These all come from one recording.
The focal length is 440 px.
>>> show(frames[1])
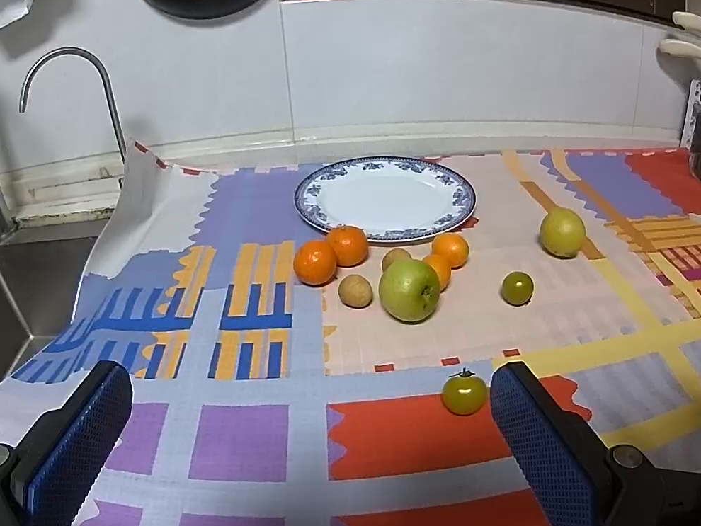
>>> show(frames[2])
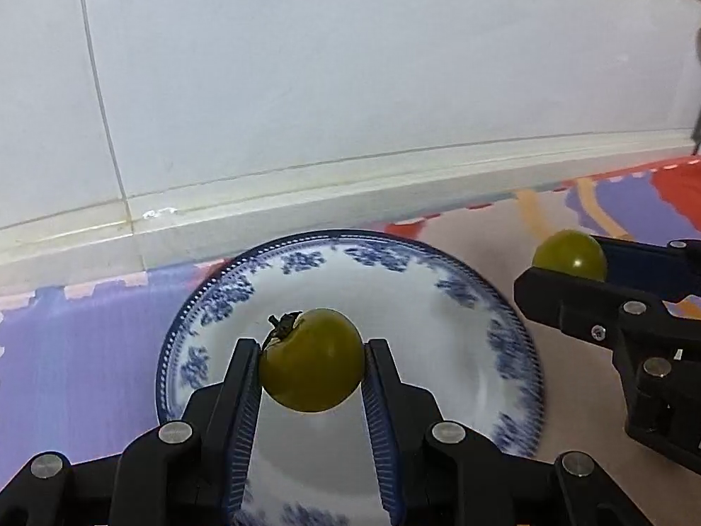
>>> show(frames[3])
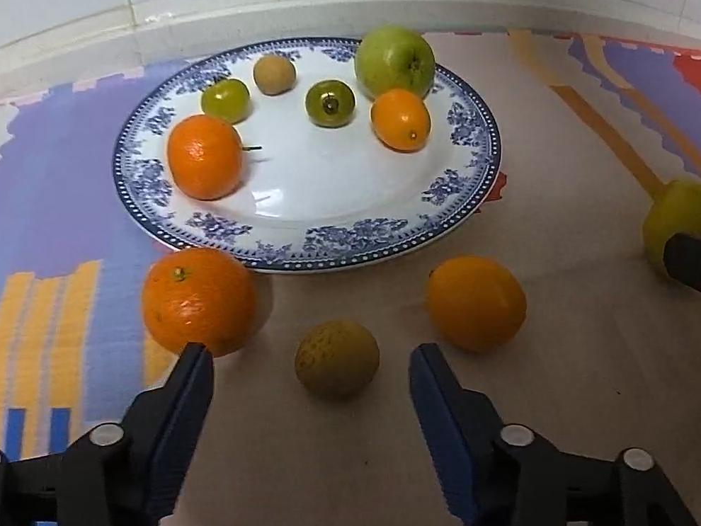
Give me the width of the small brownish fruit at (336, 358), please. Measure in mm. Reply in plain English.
The small brownish fruit at (336, 358): about 28mm.

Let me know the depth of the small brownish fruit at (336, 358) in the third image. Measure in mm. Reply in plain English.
Somewhere near 133mm.

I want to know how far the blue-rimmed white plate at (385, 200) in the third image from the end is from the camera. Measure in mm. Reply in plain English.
About 526mm from the camera.

